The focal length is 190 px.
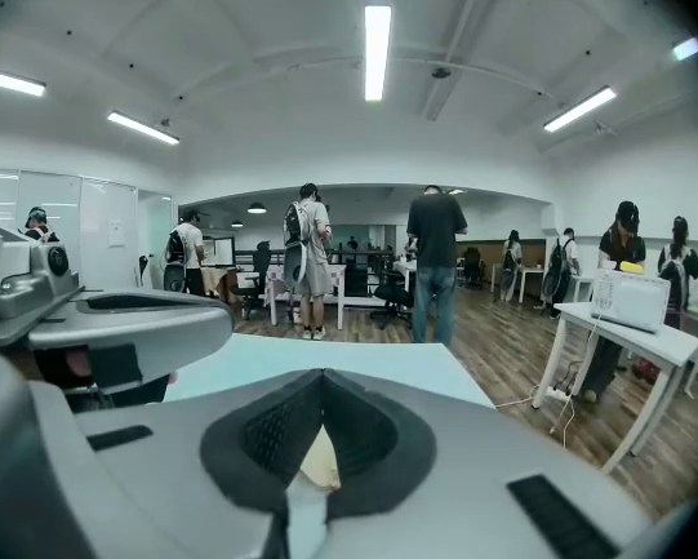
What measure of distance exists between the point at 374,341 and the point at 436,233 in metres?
1.273

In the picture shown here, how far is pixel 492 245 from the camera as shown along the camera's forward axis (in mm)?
4584

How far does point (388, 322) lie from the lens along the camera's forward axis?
2639mm

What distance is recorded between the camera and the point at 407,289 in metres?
3.110

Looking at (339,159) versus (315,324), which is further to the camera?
(339,159)

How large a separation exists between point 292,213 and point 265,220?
11.967ft

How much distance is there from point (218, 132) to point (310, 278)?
366.2 centimetres

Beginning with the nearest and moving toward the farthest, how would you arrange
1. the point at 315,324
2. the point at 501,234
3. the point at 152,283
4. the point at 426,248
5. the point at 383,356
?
the point at 383,356, the point at 426,248, the point at 315,324, the point at 152,283, the point at 501,234

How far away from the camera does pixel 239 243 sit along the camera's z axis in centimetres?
507.6

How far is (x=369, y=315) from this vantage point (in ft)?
9.246

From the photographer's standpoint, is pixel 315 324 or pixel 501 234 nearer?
pixel 315 324

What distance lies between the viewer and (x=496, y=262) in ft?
14.774

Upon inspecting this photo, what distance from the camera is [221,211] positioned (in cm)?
478.5

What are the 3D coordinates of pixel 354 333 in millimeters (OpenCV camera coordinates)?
(68, 645, 2281)

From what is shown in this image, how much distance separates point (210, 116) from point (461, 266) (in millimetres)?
6748

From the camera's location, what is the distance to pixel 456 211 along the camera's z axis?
1563 millimetres

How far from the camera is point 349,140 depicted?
2.784 meters

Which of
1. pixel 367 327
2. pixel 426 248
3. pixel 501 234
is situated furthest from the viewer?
pixel 501 234

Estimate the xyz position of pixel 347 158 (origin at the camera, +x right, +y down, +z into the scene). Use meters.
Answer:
(0.017, -1.970, 2.857)

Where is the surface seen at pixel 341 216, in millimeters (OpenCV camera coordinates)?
(-194, -1742, 5198)

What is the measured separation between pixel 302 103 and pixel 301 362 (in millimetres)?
3755

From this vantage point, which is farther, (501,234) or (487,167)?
(501,234)

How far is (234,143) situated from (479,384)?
4.862 m
